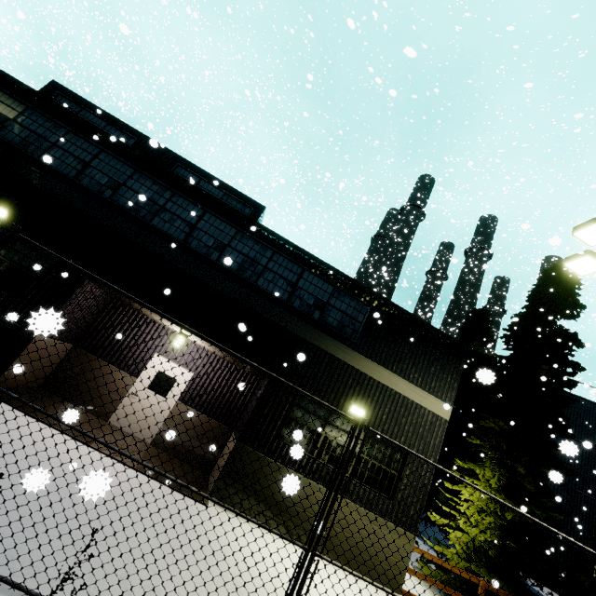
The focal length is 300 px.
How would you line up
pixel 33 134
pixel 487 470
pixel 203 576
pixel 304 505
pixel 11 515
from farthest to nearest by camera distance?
pixel 487 470 → pixel 33 134 → pixel 304 505 → pixel 203 576 → pixel 11 515

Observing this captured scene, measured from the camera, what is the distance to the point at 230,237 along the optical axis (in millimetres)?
10102

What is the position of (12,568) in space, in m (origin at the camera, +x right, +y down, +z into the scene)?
(-3.05, 2.89, 3.18)

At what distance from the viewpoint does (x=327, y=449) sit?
8.95 meters

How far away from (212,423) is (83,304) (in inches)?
218

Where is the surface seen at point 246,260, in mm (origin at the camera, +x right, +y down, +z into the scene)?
(-1737, -1268, 10016)

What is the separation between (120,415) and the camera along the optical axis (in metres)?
9.57

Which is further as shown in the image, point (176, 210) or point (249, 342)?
point (176, 210)

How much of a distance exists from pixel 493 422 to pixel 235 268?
39.9 ft

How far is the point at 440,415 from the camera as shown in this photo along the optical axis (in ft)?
32.7

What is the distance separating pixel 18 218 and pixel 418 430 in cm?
1368

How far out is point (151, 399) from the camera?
32.5 feet

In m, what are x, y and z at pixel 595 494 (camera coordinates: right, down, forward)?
(18.88, 12.50, 18.91)

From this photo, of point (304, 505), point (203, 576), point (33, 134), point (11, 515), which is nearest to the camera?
point (11, 515)

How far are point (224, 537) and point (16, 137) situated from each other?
42.1 feet

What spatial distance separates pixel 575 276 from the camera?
19156mm

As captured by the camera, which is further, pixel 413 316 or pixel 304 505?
pixel 413 316

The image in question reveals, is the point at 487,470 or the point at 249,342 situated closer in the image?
the point at 249,342

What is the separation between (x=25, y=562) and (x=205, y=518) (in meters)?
4.01

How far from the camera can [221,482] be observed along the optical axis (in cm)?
795

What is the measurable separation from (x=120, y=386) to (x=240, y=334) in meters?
4.46

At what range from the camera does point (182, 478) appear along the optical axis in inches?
322

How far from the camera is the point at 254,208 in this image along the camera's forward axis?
13875mm
